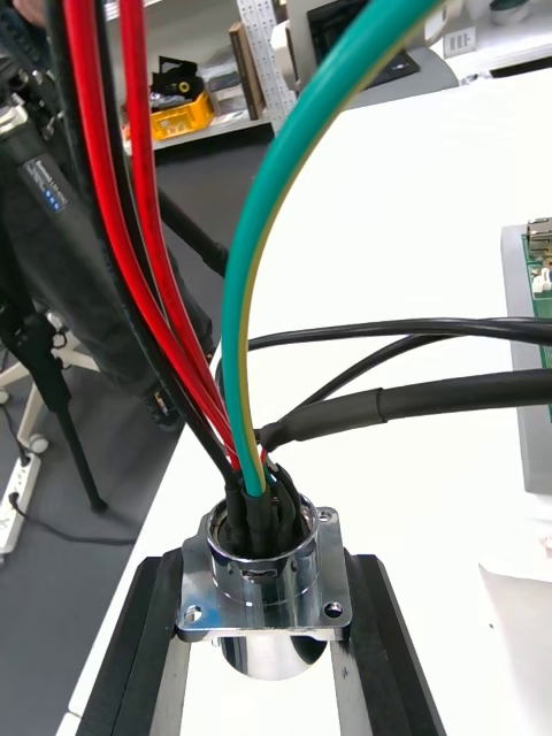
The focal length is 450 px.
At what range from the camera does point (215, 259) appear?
91.2cm

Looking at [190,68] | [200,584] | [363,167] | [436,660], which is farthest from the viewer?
[190,68]

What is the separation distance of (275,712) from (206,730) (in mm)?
45

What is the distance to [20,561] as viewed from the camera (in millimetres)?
1127

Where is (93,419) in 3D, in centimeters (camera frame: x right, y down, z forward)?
(-58.2, 17.3, 147.1)

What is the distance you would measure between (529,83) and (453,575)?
2.384ft

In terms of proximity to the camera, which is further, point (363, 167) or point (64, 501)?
point (64, 501)

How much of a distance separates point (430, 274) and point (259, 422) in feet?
0.775

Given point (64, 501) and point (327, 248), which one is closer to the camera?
point (327, 248)

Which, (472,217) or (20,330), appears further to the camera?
(20,330)

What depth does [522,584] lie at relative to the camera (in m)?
0.271

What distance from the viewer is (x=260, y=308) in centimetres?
51.6

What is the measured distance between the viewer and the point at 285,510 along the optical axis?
9.5 cm

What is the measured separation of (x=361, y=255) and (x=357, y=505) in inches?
11.81

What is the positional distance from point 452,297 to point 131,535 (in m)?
0.985

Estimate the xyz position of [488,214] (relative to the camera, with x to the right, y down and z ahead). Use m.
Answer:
(0.241, -0.170, 0.500)

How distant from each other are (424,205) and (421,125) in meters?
0.221

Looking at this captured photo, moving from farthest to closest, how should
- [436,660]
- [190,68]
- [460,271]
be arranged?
1. [190,68]
2. [460,271]
3. [436,660]

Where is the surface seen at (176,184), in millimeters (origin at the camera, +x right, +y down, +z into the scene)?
(-514, -979, 2418)

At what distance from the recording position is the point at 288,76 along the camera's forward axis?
1481mm

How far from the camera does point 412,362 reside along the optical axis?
0.401 m

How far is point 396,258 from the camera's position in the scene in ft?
1.639

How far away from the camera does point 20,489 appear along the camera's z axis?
128.7 centimetres
